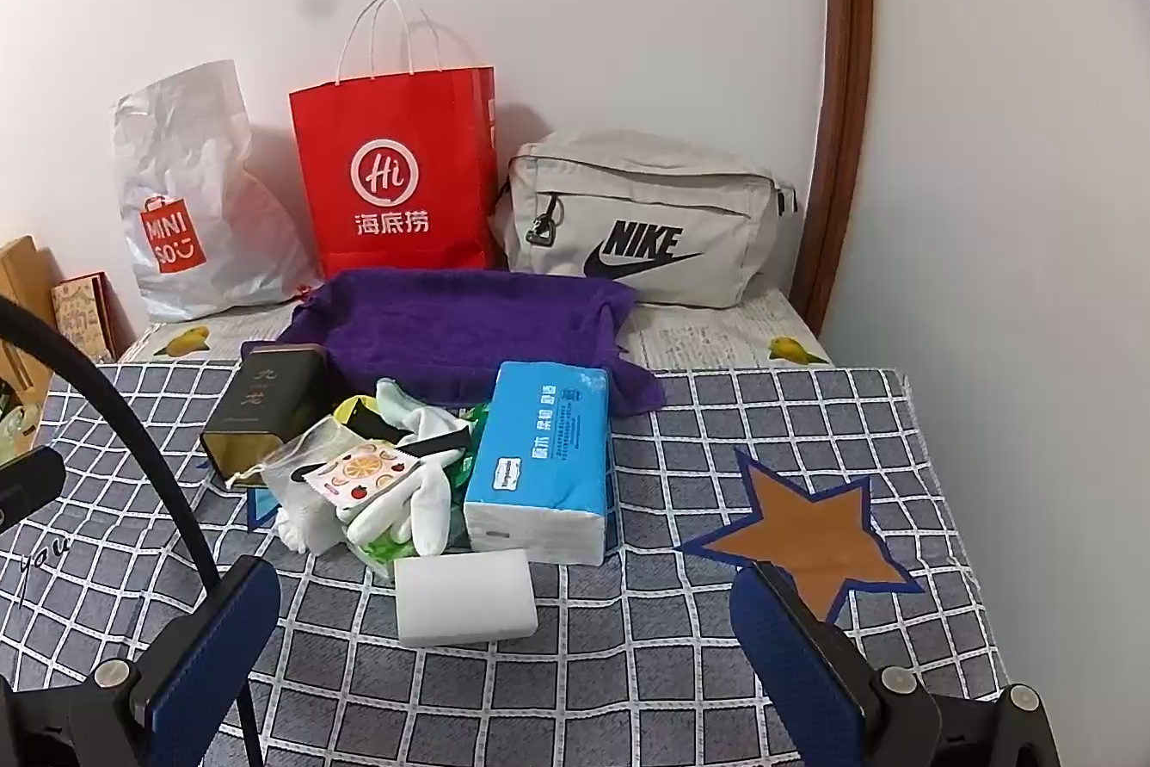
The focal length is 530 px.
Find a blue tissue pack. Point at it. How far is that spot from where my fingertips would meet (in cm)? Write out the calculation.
Where the fingertips would meet: pixel (510, 556), depth ≈ 12.9 cm
Blue tissue pack: pixel (536, 494), depth ≈ 32.5 cm
Ahead = object depth − fingertip depth = 32.5 − 12.9 = 19.6 cm
Right of the fingertips ≈ 1.7 cm
Down from the fingertips ≈ 1.5 cm
Total distance = √(ahead² + right² + down²) = √(19.6² + 1.7² + 1.5²) = 19.7 cm
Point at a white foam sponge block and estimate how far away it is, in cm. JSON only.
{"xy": [450, 599], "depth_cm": 29.4}
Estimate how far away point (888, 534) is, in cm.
33.6
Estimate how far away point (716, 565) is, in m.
0.34
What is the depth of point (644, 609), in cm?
30.8
